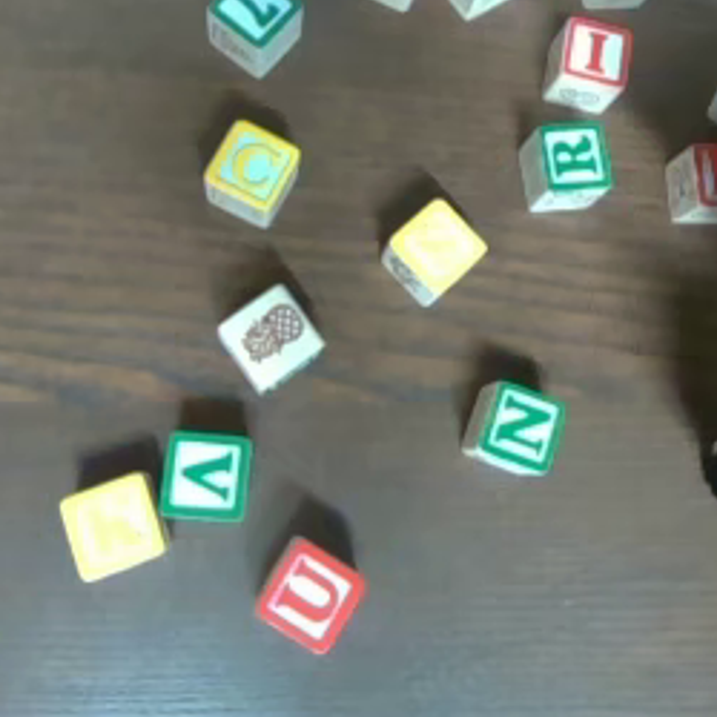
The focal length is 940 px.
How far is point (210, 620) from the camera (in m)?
0.36
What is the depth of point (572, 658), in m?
0.38
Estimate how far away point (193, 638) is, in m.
0.35
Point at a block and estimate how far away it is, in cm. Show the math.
Pixel: (107, 514)
Opposite edges: (70, 541), (155, 513)
Apparent span = √((155 - 70)² + (541 - 513)²) = 89 px
Real span ≈ 3.0 cm
Depth = focal length × real span / apparent span = 940 × 3.0 / 89 = 31.7 cm
